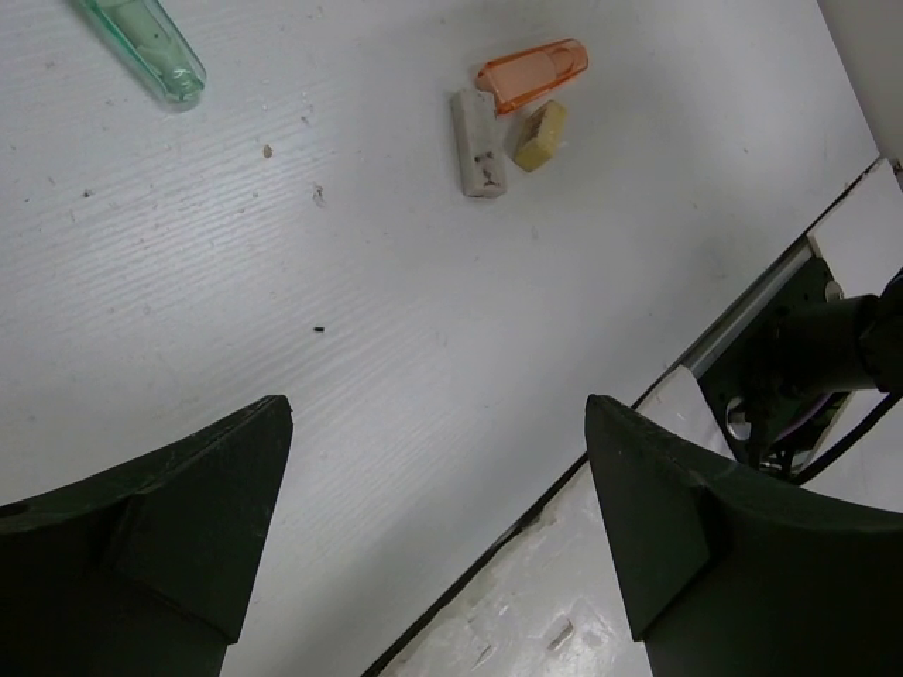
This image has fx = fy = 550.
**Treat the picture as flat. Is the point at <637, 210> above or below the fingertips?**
above

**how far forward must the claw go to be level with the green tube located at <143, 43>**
138 millimetres

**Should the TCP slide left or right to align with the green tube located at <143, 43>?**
left

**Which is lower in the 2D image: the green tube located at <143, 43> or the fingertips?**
the fingertips

